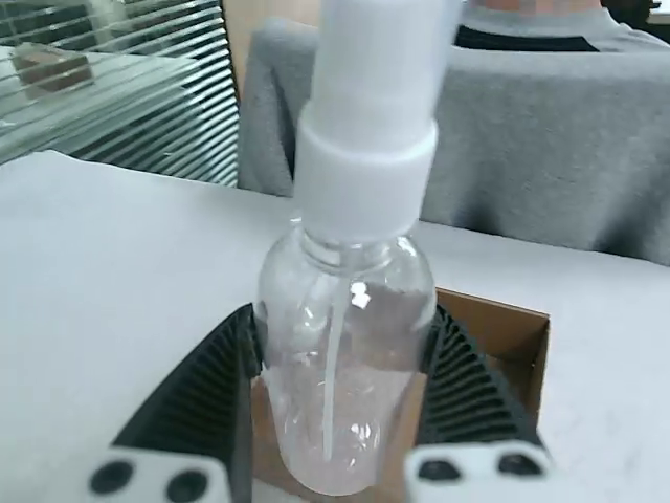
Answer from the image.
Depth to point (268,237), please. I need it in millimetres. Answer in a sentence. Point (268,237) is at a depth of 509 mm.
Give an estimate of the distance between point (252,255) and point (578,294). I need it in millimetres. Tell me briefly. Straight-line distance, point (252,255) to point (578,294): 313 mm.
Find the depth of point (578,294). I need it in millimetres. Answer in a sentence. The camera sees point (578,294) at a depth of 428 mm.
Is the camera closer to point (499,189) than to point (624,449)? True or false? False.
Which one is farther, camera-wise: point (273,93) or point (501,462)? Answer in a sentence. Comparing point (501,462) and point (273,93), the more distant object is point (273,93).
Looking at this photo, what's the depth of point (252,255), in millimetres? Answer in a sentence. Point (252,255) appears at a camera distance of 485 mm.
